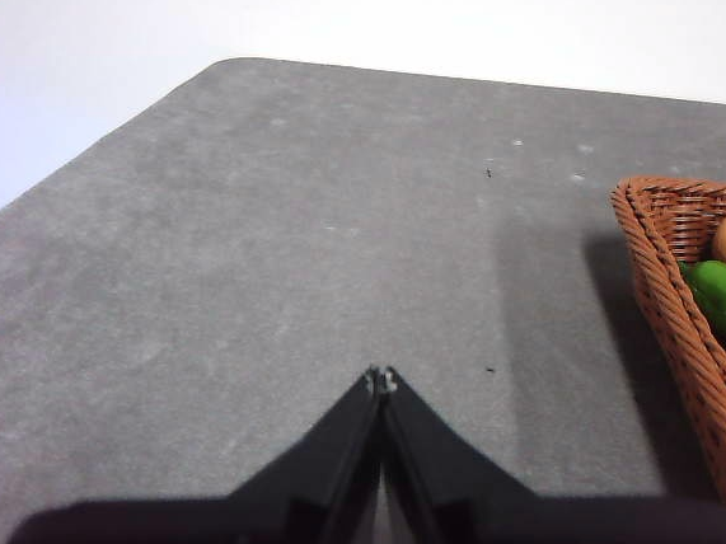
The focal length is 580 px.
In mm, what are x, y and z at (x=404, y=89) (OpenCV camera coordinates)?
(49, -215, 677)

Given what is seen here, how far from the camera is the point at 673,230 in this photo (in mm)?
359

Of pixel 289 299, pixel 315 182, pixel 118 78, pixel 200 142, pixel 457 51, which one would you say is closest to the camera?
pixel 289 299

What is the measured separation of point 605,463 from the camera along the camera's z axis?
252 mm

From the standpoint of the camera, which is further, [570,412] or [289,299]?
[289,299]

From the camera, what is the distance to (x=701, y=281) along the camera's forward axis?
1.002 ft

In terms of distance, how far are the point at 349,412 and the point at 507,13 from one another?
2.200ft

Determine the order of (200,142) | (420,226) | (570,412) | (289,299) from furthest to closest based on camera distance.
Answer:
(200,142) > (420,226) > (289,299) > (570,412)

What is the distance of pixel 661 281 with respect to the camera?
26.7cm

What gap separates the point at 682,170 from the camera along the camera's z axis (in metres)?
0.512

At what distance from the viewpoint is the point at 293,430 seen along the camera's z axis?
0.847 feet

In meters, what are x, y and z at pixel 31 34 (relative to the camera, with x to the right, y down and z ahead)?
(-0.415, -0.297, 0.737)

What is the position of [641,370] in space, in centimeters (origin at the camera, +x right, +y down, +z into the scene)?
(14.6, 5.2, 29.9)

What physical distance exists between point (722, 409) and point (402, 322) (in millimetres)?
162

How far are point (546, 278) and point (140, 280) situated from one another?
0.813 feet

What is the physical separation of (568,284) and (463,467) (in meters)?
0.298

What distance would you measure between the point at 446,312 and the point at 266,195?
180 millimetres

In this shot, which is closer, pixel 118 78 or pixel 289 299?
pixel 289 299

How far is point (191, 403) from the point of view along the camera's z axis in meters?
0.269

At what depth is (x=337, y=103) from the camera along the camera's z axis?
0.623 meters

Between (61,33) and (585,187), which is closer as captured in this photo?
(585,187)

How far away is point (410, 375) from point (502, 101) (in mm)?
465

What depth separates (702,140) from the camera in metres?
0.581
